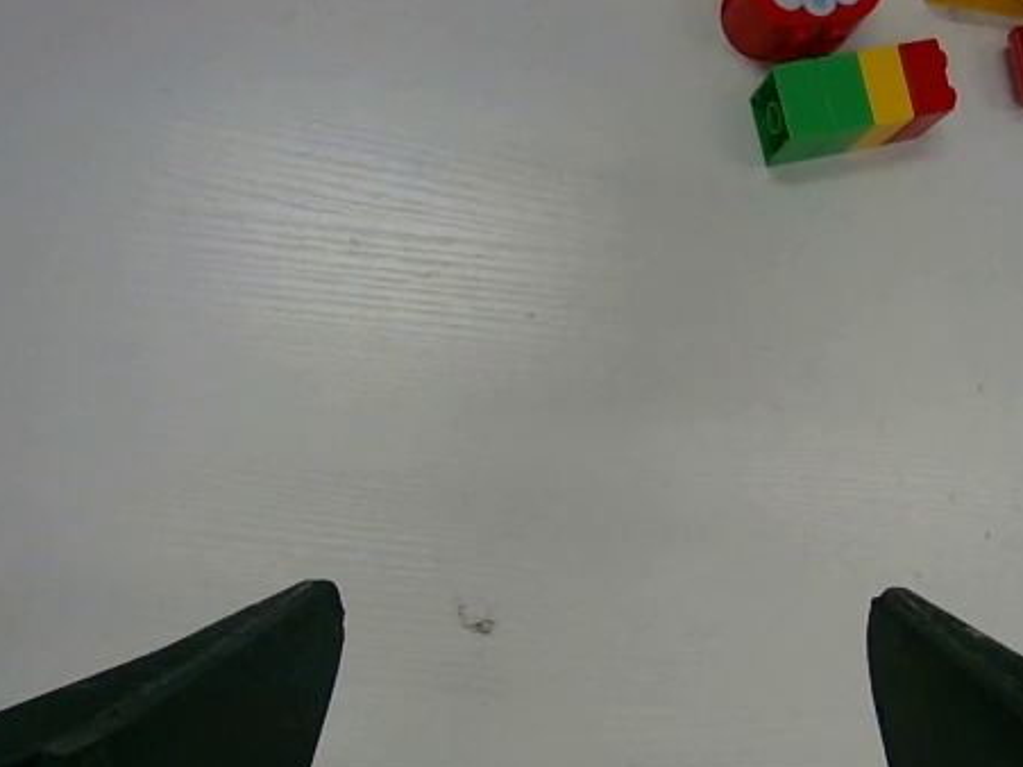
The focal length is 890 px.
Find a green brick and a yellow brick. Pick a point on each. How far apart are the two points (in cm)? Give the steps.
Green brick: at (808, 107), depth ≈ 36.1 cm
Yellow brick: at (883, 73), depth ≈ 36.7 cm
Difference across the image ≈ 3.7 cm
Depth difference = 36.7 − 36.1 = 0.6 cm
Straight-line distance = √(difference across the image² + depth difference²) = √(3.7² + 0.6²) = 3.7 cm
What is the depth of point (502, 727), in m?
0.364
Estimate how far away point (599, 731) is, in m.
0.372
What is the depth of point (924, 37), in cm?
40.5
